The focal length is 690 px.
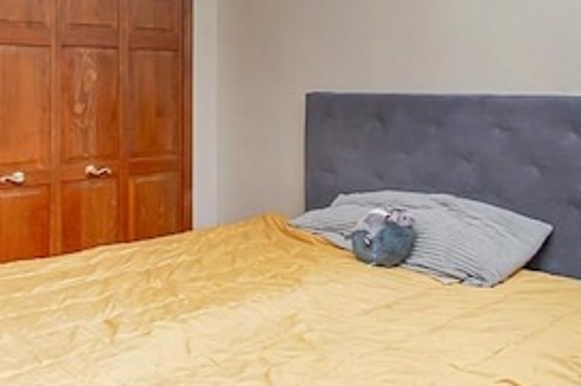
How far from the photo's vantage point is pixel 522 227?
95.5 inches

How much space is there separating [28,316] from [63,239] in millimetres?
1626

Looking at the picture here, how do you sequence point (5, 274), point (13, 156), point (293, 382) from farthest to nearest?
point (13, 156) > point (5, 274) > point (293, 382)

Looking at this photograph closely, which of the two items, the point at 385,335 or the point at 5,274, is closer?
the point at 385,335

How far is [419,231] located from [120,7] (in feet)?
6.86

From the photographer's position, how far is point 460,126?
8.78 ft

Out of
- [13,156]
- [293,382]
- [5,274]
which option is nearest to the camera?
[293,382]

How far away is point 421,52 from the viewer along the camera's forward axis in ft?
9.42

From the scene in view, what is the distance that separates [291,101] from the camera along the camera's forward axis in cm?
359

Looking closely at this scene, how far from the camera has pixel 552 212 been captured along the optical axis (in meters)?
2.42

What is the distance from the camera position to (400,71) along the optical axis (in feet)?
9.77

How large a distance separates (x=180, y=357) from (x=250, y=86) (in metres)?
2.30

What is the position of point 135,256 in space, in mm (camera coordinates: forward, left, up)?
(2670, 570, -224)

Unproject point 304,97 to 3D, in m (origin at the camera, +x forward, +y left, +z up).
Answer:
(3.50, -0.07, 0.50)

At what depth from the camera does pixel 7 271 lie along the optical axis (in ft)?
8.05

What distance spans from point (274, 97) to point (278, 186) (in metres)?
0.48

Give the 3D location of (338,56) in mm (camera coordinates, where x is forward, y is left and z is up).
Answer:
(3270, -233, 660)

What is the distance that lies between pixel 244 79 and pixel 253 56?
0.15 metres

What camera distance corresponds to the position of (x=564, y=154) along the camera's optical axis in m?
2.36

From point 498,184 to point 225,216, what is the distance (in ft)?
6.43

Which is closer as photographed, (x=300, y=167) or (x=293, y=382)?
(x=293, y=382)

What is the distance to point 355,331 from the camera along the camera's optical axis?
73.9 inches
